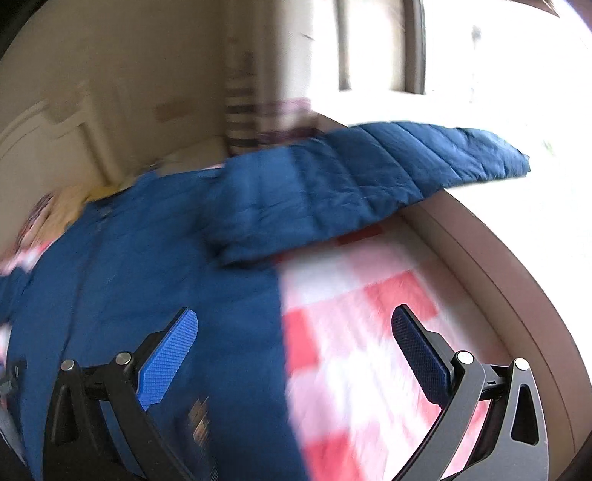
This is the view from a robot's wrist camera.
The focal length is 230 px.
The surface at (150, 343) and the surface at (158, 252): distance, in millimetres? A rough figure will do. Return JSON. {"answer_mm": 166}
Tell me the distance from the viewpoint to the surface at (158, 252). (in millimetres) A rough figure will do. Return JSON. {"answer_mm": 211}
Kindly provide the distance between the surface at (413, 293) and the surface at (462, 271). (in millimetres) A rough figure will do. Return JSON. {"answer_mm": 55}
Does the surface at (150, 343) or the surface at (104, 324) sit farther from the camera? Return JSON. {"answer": "surface at (104, 324)"}
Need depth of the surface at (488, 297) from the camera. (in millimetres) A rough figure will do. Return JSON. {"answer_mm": 143}
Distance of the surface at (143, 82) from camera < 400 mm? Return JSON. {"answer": false}
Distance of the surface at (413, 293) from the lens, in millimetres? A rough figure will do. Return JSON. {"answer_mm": 174}
